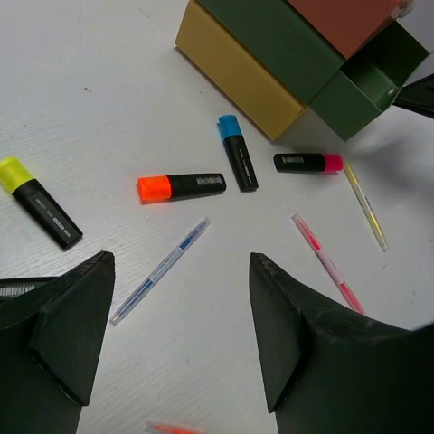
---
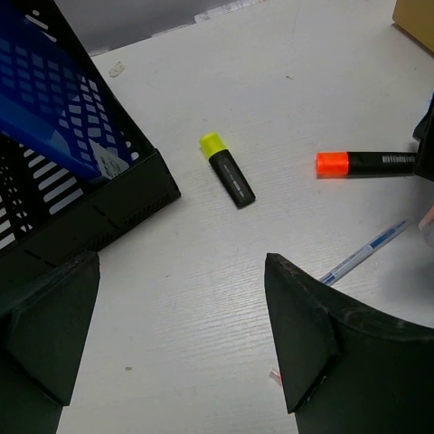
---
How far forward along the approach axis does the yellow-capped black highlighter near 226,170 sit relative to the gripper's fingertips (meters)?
0.226 meters.
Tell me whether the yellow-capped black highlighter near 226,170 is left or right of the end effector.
Right.
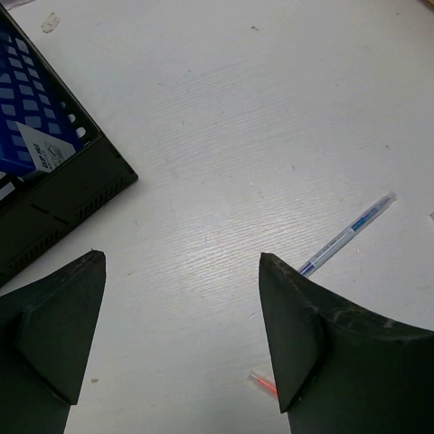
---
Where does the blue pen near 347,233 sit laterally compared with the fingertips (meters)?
0.146 meters to the right.
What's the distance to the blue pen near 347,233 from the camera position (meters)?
0.323 meters.
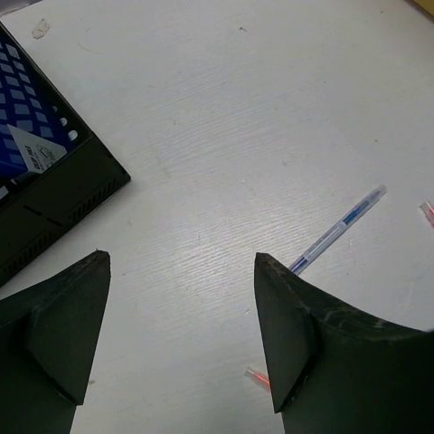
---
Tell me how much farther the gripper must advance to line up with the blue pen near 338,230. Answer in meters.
0.118 meters.
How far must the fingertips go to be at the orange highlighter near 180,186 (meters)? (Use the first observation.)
0.254 meters.
